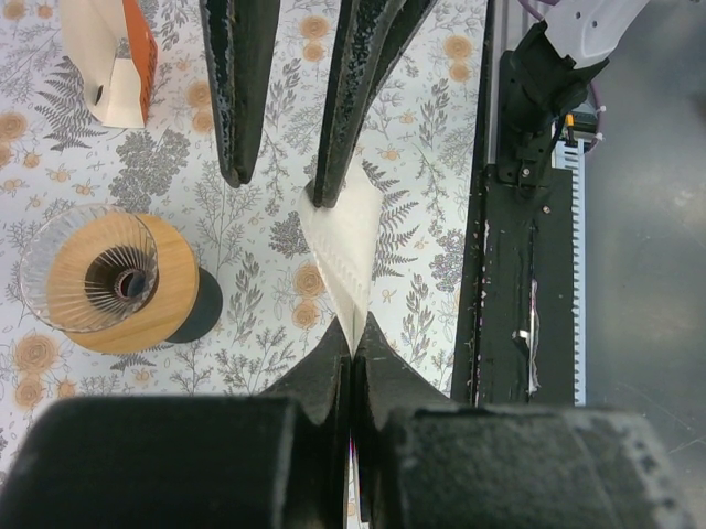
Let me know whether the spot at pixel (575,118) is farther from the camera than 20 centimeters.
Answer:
Yes.
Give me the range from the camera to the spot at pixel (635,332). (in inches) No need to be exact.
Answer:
20 inches.
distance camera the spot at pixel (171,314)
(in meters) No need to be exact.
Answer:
0.35 meters.
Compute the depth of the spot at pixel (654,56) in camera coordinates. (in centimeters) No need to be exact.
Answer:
62 centimeters.
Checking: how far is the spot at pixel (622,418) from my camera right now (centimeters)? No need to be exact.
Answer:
3 centimeters.
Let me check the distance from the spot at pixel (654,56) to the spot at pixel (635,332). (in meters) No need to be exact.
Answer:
0.40 meters.
